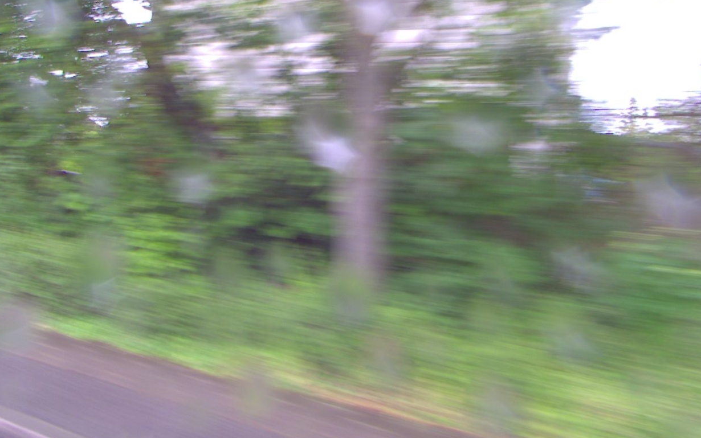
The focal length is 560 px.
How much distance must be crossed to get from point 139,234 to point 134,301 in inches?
58.3

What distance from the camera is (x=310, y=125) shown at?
8472mm

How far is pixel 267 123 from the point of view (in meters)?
9.45

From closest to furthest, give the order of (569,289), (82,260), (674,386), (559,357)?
(674,386) < (559,357) < (82,260) < (569,289)

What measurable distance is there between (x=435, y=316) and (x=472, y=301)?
1.46 ft

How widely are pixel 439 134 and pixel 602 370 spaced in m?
2.95

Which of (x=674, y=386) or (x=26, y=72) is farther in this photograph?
(x=26, y=72)

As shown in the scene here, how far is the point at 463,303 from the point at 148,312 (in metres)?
3.84

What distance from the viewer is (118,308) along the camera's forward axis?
618 cm

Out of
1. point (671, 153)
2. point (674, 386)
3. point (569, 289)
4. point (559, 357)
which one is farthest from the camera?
point (671, 153)

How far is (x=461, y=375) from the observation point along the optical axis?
5.55m

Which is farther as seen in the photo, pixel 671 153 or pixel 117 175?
pixel 671 153

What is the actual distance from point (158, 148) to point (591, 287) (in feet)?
19.3

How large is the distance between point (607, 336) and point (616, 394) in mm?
999

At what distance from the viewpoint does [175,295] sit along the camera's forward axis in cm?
605

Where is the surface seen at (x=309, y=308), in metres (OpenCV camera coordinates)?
(-0.41, 0.86, 5.53)

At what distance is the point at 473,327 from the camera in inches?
262

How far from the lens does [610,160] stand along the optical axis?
6784mm

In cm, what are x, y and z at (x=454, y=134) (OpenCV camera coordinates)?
(109, -87, 626)

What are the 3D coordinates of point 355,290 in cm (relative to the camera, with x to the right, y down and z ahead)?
(5, 78, 633)

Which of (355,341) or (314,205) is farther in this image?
(314,205)

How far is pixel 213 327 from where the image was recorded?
587 centimetres

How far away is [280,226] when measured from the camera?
7.31 meters
